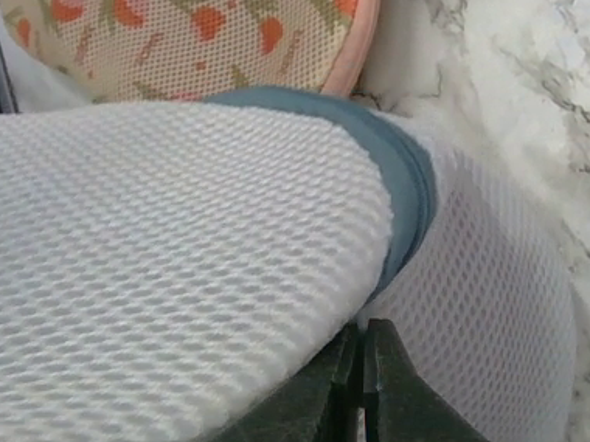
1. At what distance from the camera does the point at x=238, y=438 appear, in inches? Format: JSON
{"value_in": 3.2}
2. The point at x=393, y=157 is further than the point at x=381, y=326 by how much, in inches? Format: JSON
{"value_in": 0.9}
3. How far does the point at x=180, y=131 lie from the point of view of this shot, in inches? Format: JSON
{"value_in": 6.2}
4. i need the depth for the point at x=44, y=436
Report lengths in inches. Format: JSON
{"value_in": 4.3}
